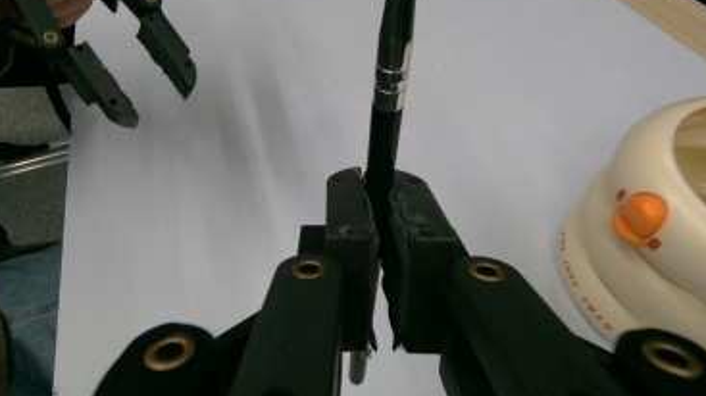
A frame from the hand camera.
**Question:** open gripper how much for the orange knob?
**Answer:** 0.020 m

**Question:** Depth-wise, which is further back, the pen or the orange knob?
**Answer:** The orange knob

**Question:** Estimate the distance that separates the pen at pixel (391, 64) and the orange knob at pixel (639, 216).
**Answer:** 0.138 m

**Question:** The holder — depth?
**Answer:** 0.152 m

